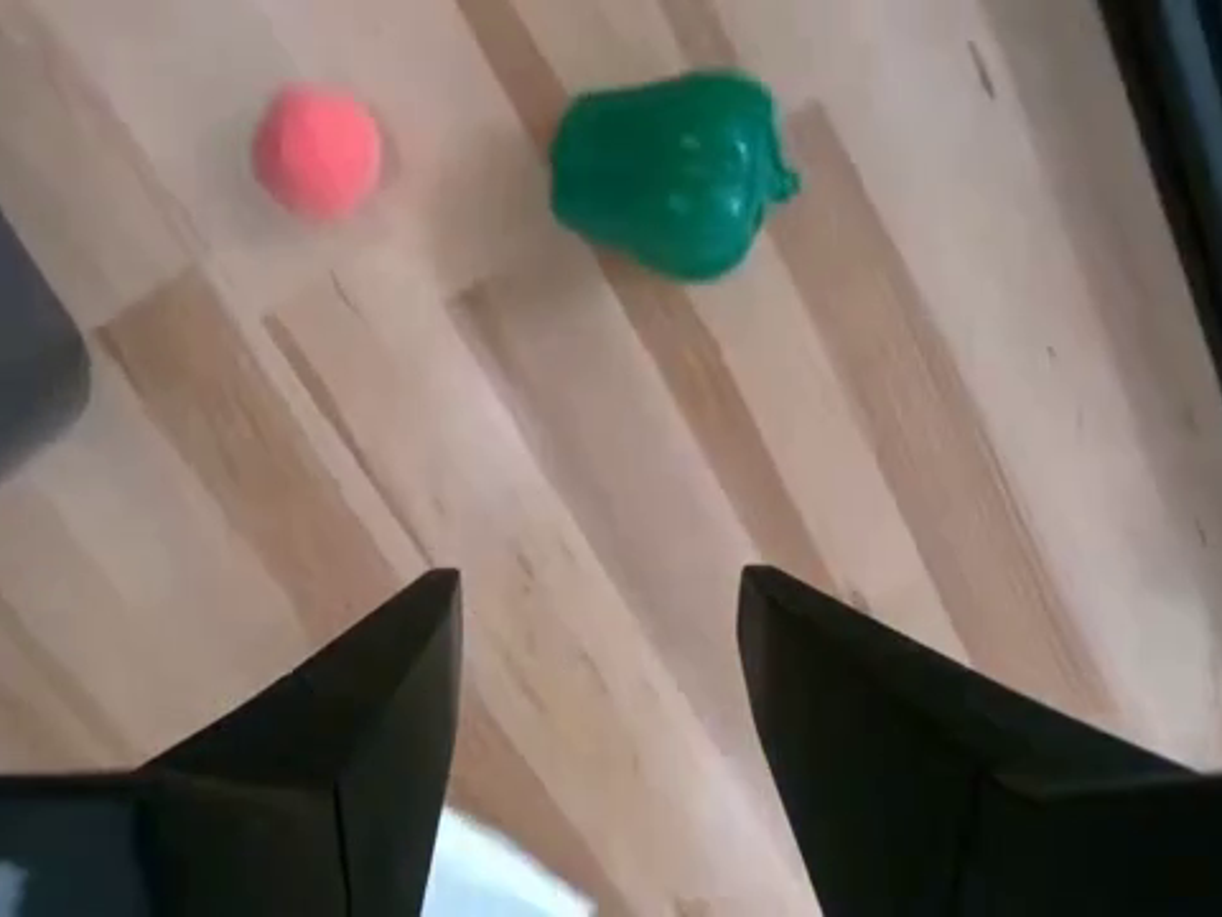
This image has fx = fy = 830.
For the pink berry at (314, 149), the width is 0.032 m.
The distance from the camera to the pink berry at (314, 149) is 0.198 m.
